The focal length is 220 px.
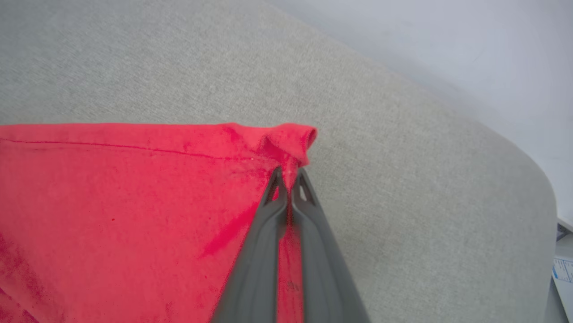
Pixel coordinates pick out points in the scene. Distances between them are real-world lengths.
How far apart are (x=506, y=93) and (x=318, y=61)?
38.6cm

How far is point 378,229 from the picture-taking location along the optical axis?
0.712ft

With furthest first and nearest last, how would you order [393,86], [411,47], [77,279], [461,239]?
[411,47]
[393,86]
[461,239]
[77,279]

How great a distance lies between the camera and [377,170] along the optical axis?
0.23 metres

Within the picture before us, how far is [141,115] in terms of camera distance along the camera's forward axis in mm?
205

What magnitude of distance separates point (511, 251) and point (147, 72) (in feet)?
1.47

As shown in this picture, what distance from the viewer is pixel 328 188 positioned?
21.7 centimetres

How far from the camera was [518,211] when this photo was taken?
258 mm

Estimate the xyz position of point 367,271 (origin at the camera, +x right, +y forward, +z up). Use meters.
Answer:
(0.078, 0.206, -0.106)

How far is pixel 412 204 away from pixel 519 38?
31.8 centimetres

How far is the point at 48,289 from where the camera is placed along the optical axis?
0.482 feet

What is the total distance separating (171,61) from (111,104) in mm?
71

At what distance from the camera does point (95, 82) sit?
206mm

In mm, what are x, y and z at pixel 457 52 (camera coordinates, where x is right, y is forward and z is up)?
(295, 366, 183)

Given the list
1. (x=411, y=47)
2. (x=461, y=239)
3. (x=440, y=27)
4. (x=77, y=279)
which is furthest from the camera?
(x=411, y=47)

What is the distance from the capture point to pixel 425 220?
0.749ft

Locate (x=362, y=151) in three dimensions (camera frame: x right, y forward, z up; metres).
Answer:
(0.082, 0.234, 0.008)

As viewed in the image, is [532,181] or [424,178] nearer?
[424,178]

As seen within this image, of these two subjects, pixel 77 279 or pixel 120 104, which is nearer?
pixel 77 279

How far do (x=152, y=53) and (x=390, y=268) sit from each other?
0.32 metres

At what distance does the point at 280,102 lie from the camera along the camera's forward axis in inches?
9.16

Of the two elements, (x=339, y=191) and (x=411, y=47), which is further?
(x=411, y=47)

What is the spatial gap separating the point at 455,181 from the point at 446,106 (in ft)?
0.34
